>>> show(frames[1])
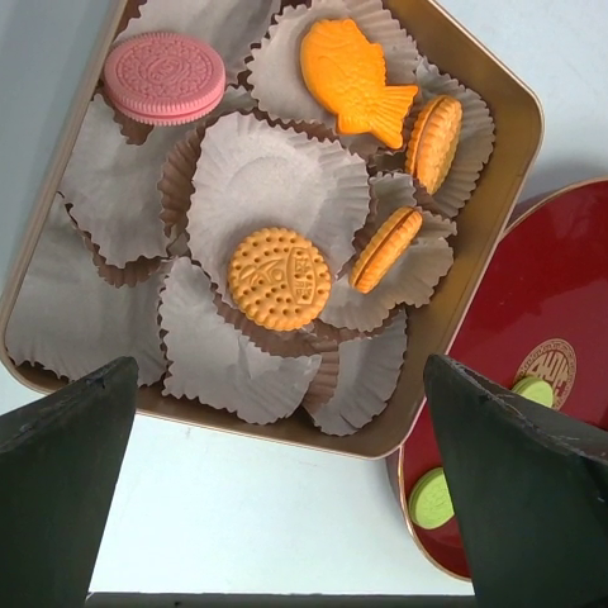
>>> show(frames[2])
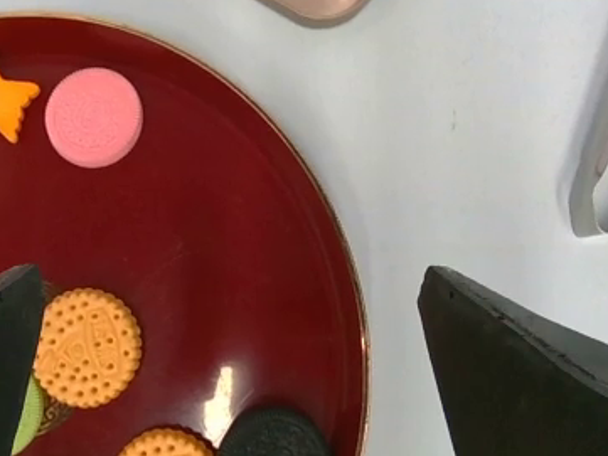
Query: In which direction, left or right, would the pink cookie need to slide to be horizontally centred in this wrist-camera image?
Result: Right.
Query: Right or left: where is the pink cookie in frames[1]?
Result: Left.
